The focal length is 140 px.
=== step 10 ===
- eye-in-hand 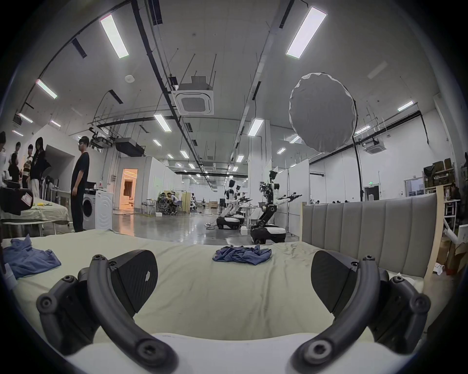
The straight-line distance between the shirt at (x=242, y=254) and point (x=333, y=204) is 71 cm.
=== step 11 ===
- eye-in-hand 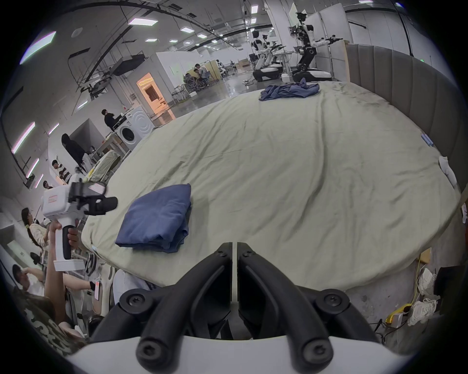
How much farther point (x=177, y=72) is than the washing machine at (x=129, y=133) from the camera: 276 cm.
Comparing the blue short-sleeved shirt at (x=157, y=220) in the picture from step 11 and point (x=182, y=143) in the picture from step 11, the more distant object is point (x=182, y=143) in the picture from step 11.
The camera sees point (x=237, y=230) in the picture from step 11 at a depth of 25 cm.
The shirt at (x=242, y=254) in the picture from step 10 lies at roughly 76 cm from the camera.
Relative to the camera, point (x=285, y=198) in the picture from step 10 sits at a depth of 261 cm.
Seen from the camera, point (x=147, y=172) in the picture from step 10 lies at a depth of 643 cm.
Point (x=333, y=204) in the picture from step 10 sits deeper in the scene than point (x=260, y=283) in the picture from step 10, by 34 cm.
